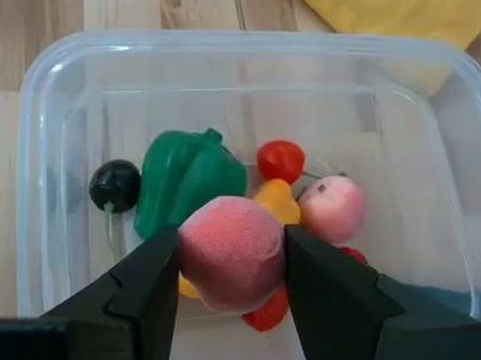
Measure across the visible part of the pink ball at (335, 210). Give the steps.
Actual size ≈ 3.1 cm
Opposite edges: (311, 186), (356, 231)
Size in the image = √((356 − 311)² + (231 − 186)²) = 64 px
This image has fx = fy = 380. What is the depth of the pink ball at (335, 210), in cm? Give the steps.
Distance = focal length × actual size / size in the image = 380 × 3.1 / 64 = 18.4 cm
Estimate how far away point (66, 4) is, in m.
0.214
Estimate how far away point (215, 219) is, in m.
0.099
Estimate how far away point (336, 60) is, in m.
0.139
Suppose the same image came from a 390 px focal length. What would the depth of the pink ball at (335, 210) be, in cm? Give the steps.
Distance = focal length × actual size / size in the image = 390 × 3.1 / 64 = 18.9 cm
